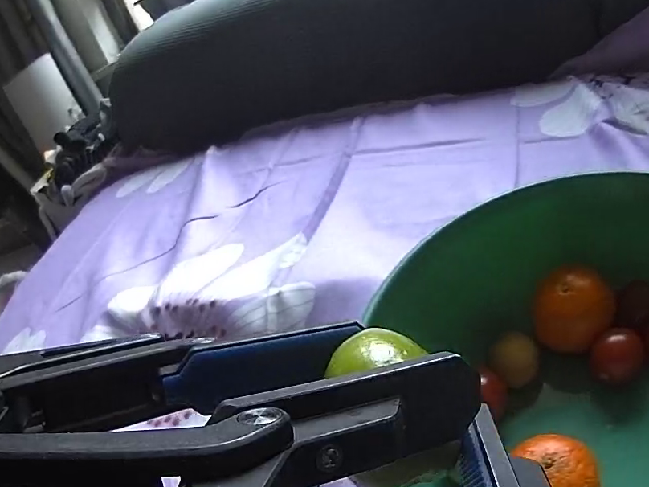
To sit at the horizontal centre of the frame, the orange located at (575, 302) should move left.
To place the orange located at (575, 302) at the green fruit located at (374, 346), the robot would have to move it horizontally to the left in the image.
To place the dark cushion located at (392, 16) at the orange located at (575, 302), the robot would have to move it horizontally to the right in the image.
toward the dark cushion located at (392, 16), the camera-relative depth direction for the green fruit located at (374, 346): farther
